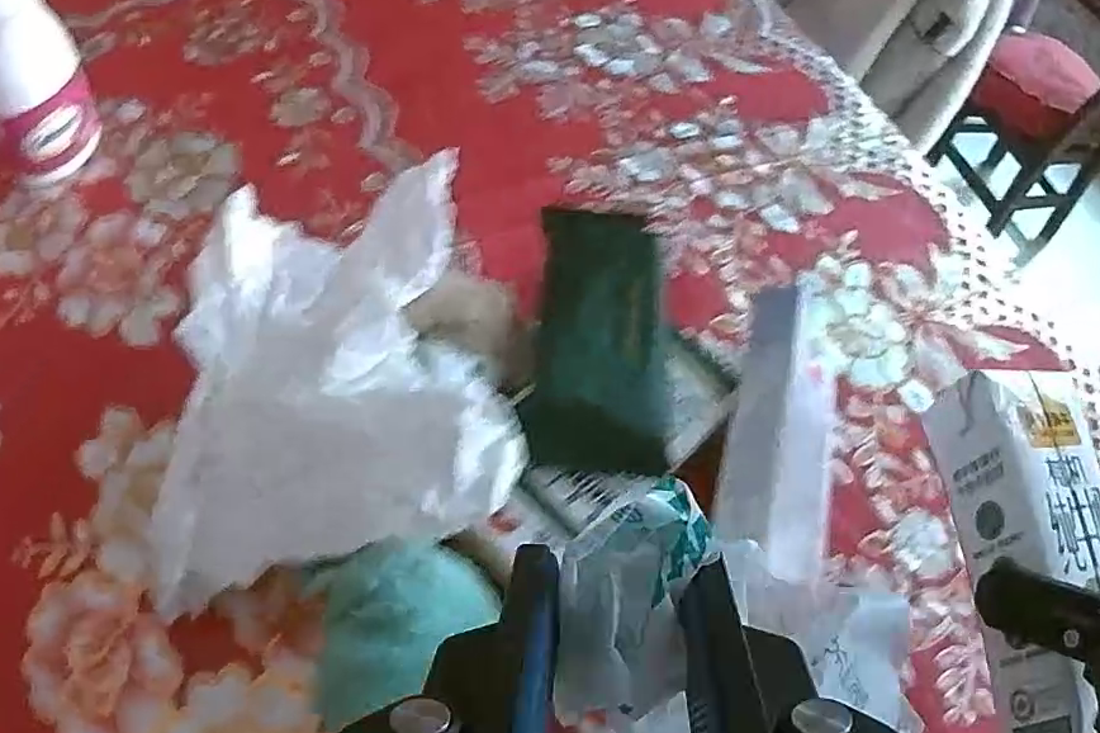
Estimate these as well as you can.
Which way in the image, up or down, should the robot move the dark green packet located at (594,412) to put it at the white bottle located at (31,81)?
Up
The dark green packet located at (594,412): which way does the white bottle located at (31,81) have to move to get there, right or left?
Right
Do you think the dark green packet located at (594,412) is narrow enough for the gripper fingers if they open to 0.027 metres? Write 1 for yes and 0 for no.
0
